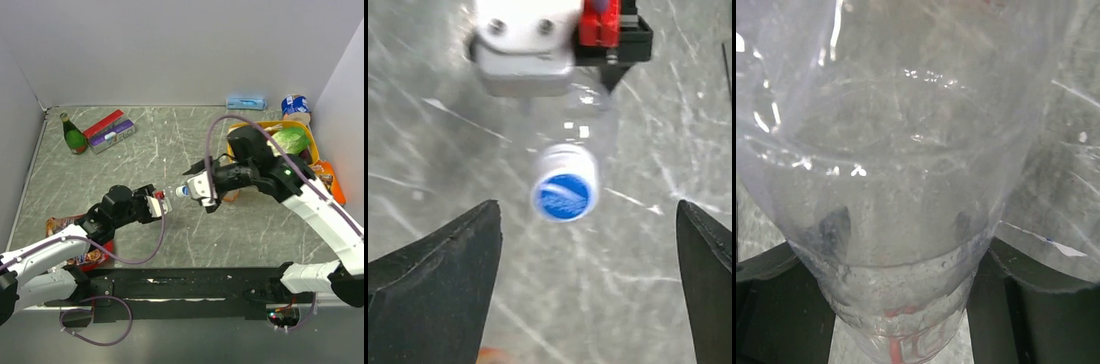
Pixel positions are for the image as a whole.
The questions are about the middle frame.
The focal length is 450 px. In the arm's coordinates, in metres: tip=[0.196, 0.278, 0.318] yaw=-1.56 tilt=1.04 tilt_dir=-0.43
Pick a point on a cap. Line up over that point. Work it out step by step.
Cap: pixel (563, 195)
Spot straight below the gripper: (396, 180)
Offset right in the image ≈ 0.021 m
Offset up in the image ≈ 0.002 m
Image right, in the arm's axes = (cos(yaw), sin(yaw)) = (cos(-1.56), sin(-1.56)) = (0.011, -1.000)
Image up, in the arm's axes = (-sin(yaw), cos(yaw)) = (1.000, 0.011)
Move = offset right × image right + offset up × image up = 0.021 × (0.011, -1.000) + 0.002 × (1.000, 0.011) = (0.002, -0.021) m
Goal = tip + move = (0.196, 0.278) + (0.002, -0.021) = (0.198, 0.257) m
Length of the move = √(0.002² + (-0.021)²) = 0.021 m
Lined up before the move (within 0.02 m)? 0.021 ≥ 0.02, so no
